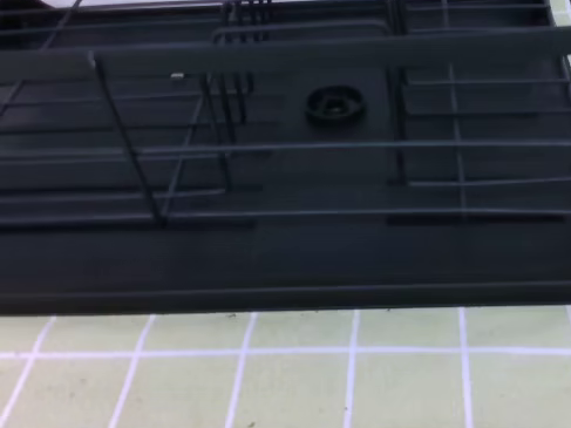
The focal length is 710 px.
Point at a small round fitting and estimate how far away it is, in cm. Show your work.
Location: (335, 106)
Edges: (305, 111), (362, 100)
Apparent size = sqrt((362 - 305)^2 + (111 - 100)^2) = 58 px
Actual size ≈ 3.7 cm
Depth = focal length * actual size / apparent size = 710 * 3.7 / 58 = 45.3 cm
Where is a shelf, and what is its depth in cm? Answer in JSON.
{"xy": [293, 278], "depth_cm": 32.7}
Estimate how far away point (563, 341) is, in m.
0.304
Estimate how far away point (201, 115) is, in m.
0.434
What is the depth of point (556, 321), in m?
0.311
